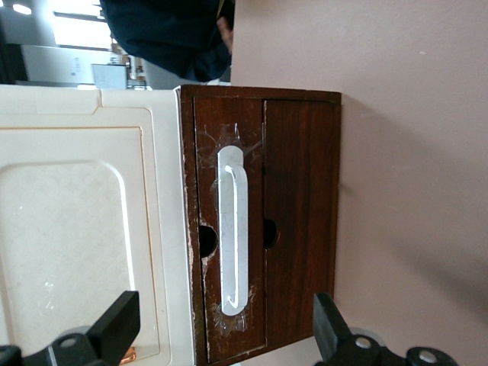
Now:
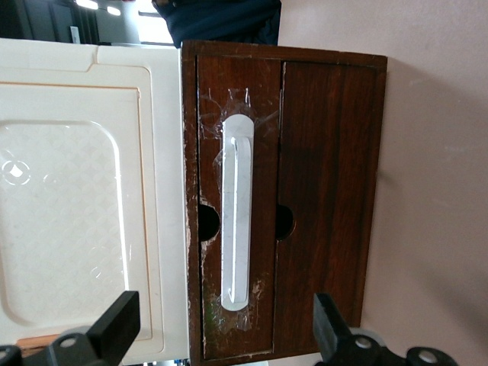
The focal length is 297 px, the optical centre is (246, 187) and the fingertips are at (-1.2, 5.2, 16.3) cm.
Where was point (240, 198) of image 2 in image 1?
[240, 217]
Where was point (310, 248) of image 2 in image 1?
[292, 252]
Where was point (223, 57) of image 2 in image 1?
[215, 98]
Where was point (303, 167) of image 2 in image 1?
[283, 185]
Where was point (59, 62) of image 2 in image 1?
[65, 107]
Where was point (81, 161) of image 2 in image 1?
[88, 196]
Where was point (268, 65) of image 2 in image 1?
[252, 103]
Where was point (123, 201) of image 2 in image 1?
[129, 229]
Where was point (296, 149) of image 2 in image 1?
[277, 171]
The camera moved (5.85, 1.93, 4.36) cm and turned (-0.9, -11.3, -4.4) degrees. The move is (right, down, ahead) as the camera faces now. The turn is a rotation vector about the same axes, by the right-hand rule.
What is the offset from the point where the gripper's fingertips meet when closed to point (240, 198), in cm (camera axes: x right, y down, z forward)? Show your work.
In image 1: (240, 217)
Lens distortion: small
Corrected for the turn = (240, 217) rotated by (0.9, 11.3, 4.4) degrees = (297, 214)
Shift in x = 297 − 240 = 57 px
Pixels from centre = 297 − 246 = 51 px
Depth = (focal length × move right − pixels from centre × move ahead) ÷ shift = (297 × 5.85 − 51 × 4.36) ÷ 57 = (1737.45 − 222.36) ÷ 57 = 1515.09 ÷ 57 = 26.6 cm
Right of the camera = (x − centre x) × depth ÷ focal length = (240 − 246) × 26.6 ÷ 297 = -0.5 cm
Down from the camera = (y − centre y) × depth ÷ focal length = (198 − 187) × 26.6 ÷ 297 = 1.0 cm
From the fingertips = (right, down, depth) − fingertips = (-0.5, 1.0, 26.6) − (-1.2, 5.2, 16.3) = (0.7, -4.2, 10.3) cm
Between the fingers? no
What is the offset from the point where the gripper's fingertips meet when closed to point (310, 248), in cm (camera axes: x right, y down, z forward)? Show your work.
In image 1: (292, 252)
Lens distortion: small
Corrected for the turn = (292, 252) rotated by (0.9, 11.3, 4.4) degrees = (349, 256)
Shift in x = 349 − 310 = 39 px
Pixels from centre = 349 − 246 = 103 px
Depth = (focal length × move right − pixels from centre × move ahead) ÷ shift = (297 × 5.85 − 103 × 4.36) ÷ 39 = (1737.45 − 449.08) ÷ 39 = 1288.37 ÷ 39 = 33.0 cm
Right of the camera = (x − centre x) × depth ÷ focal length = (310 − 246) × 33.0 ÷ 297 = 7.1 cm
Down from the camera = (y − centre y) × depth ÷ focal length = (248 − 187) × 33.0 ÷ 297 = 6.8 cm
From the fingertips = (right, down, depth) − fingertips = (7.1, 6.8, 33.0) − (-1.2, 5.2, 16.3) = (8.3, 1.6, 16.7) cm
Between the fingers? no
